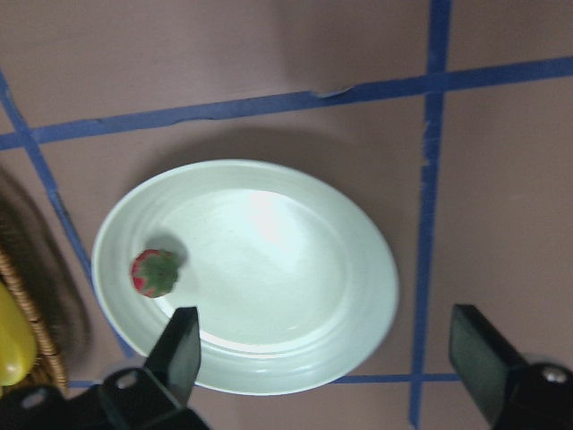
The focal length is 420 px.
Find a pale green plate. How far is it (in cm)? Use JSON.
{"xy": [287, 260], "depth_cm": 27.5}
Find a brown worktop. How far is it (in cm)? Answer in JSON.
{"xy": [225, 54], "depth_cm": 21.5}
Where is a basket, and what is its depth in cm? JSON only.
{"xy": [41, 332], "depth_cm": 28.6}
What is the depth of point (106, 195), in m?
0.269
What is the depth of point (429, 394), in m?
0.347
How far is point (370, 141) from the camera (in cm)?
23.4
